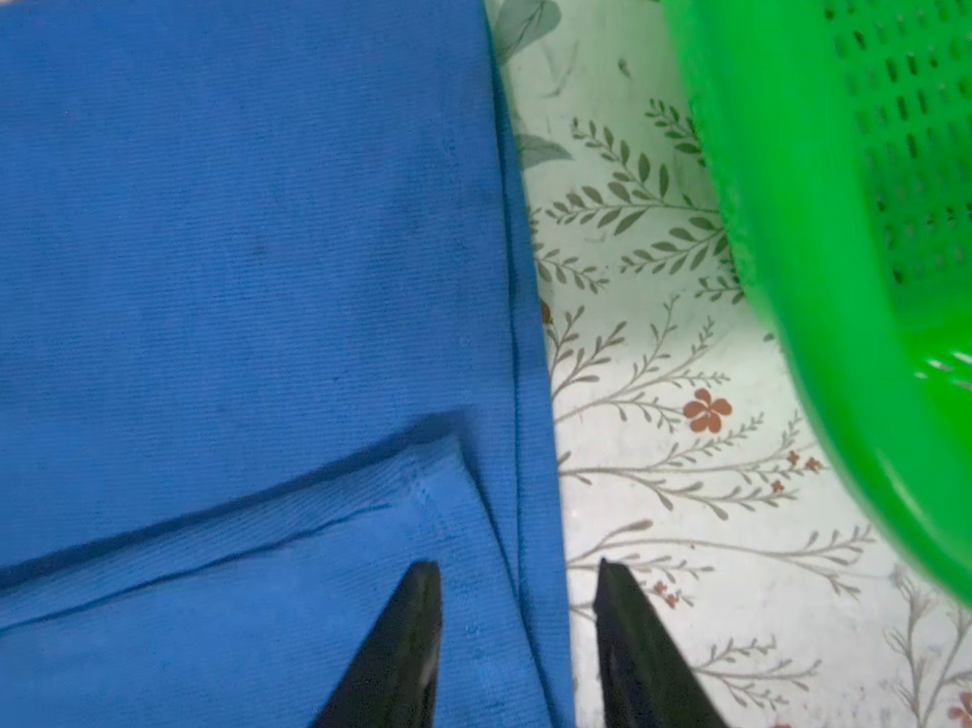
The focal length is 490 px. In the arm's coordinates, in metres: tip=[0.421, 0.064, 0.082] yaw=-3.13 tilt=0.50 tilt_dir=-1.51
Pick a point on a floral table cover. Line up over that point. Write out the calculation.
Floral table cover: pixel (841, 662)
Spot straight below the gripper: (518, 485)
Error right in the picture ≈ 0.106 m
Error up in the picture ≈ -0.055 m
Picture right, in the arm's axes = (cos(yaw), sin(yaw)) = (cos(-3.13), sin(-3.13)) = (-1.000, -0.012)
Picture up, in the arm's axes = (-sin(yaw), cos(yaw)) = (0.012, -1.000)
Move = error right × picture right + error up × picture up = 0.106 × (-1.000, -0.012) + (-0.055) × (0.012, -1.000) = (-0.107, 0.054) m
Target = tip + move = (0.421, 0.064) + (-0.107, 0.054) = (0.314, 0.118) m
Length of the move = √((-0.107)² + 0.054²) = 0.120 m
Already lined up (within 0.02 m)? 0.120 ≥ 0.02, so no
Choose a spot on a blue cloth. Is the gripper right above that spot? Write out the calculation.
Blue cloth: pixel (180, 257)
Spot straight below the gripper: (518, 485)
Error right in the picture ≈ -0.108 m
Error up in the picture ≈ 0.070 m
Picture right, in the arm's axes = (cos(yaw), sin(yaw)) = (cos(-3.13), sin(-3.13)) = (-1.000, -0.012)
Picture up, in the arm's axes = (-sin(yaw), cos(yaw)) = (0.012, -1.000)
Move = error right × picture right + error up × picture up = -0.108 × (-1.000, -0.012) + 0.070 × (0.012, -1.000) = (0.109, -0.069) m
Target = tip + move = (0.421, 0.064) + (0.109, -0.069) = (0.530, -0.005) m
Length of the move = √(0.109² + (-0.069)²) = 0.129 m
Lined up (within 0.02 m)? 0.129 ≥ 0.02, so no
